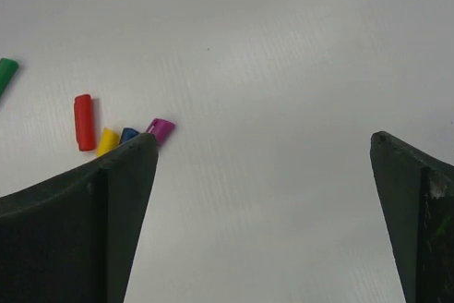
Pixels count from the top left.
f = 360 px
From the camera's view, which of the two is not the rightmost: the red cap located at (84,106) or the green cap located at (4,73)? The green cap.
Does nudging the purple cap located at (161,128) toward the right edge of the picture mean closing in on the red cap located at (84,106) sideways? No.
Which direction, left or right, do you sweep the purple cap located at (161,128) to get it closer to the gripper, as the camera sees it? Right.
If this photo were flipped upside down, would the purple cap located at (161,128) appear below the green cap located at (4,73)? No.
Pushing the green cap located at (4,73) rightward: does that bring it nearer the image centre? Yes.
